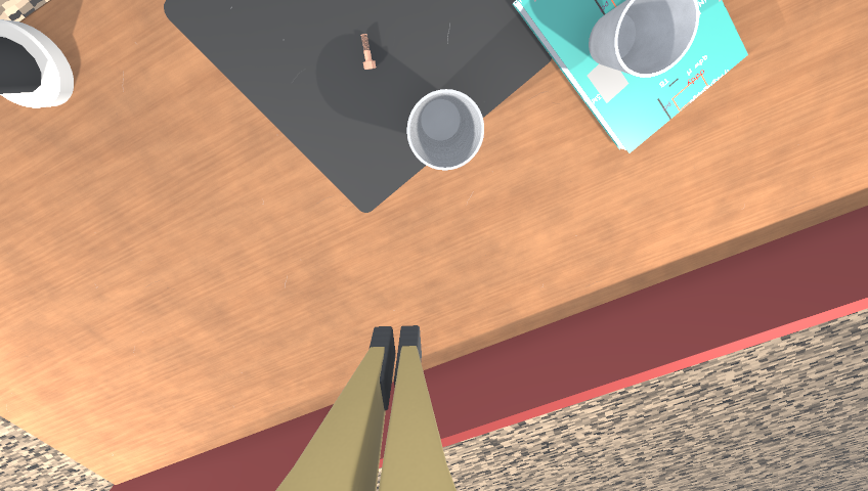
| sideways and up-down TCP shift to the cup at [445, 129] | Right by 2.6 cm, up by 1.0 cm. |
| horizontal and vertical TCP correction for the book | Right by 24.4 cm, up by 5.4 cm. |
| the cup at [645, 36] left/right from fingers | Right by 24.3 cm. |
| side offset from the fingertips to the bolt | Left by 6.8 cm. |
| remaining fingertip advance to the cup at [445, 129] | 38.3 cm. |
